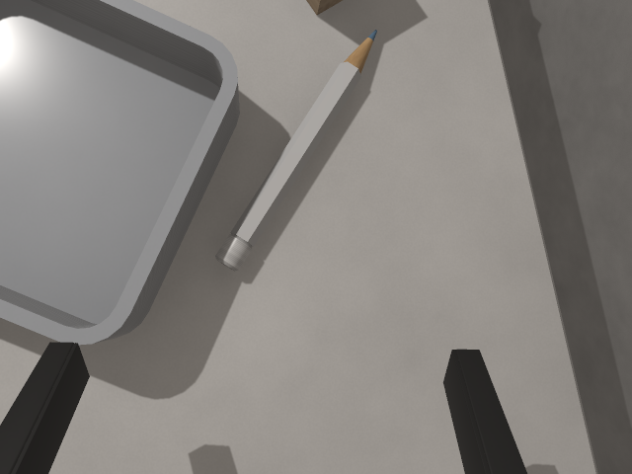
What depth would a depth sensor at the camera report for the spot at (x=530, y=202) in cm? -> 22.0 centimetres
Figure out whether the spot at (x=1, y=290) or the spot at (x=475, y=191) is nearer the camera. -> the spot at (x=1, y=290)
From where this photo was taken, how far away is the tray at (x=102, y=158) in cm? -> 19.8 centimetres
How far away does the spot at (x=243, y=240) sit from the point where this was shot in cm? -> 19.4 centimetres
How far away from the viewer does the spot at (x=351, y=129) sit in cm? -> 21.4 centimetres
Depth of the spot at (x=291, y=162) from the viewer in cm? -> 20.0 centimetres
